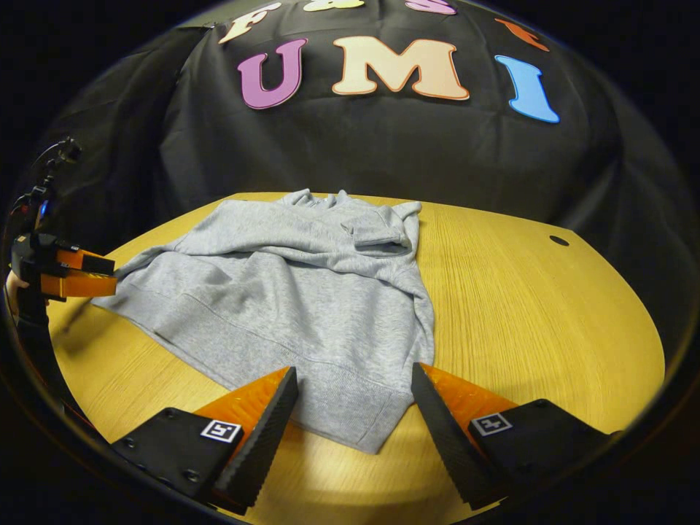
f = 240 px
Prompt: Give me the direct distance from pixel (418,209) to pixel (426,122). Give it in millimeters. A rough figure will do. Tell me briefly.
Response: ~327 mm

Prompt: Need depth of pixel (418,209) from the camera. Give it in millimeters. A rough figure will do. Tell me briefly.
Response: 431 mm or so.

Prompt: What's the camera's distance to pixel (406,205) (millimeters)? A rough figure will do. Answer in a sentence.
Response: It's roughly 443 mm from the lens.

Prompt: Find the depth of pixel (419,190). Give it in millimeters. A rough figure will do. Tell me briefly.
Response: 626 mm, roughly.

